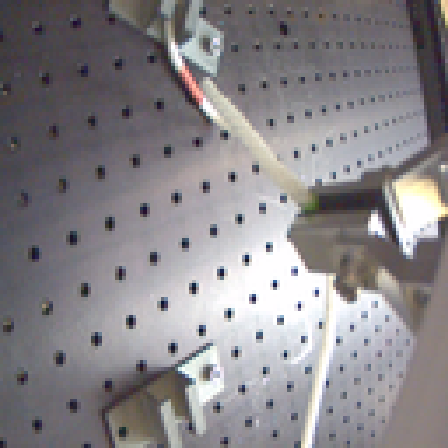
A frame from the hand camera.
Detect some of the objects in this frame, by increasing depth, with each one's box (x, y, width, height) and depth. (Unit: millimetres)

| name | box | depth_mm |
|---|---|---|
| metal bracket | [105, 346, 119, 102] | 219 |
| metal bracket | [108, 0, 116, 77] | 257 |

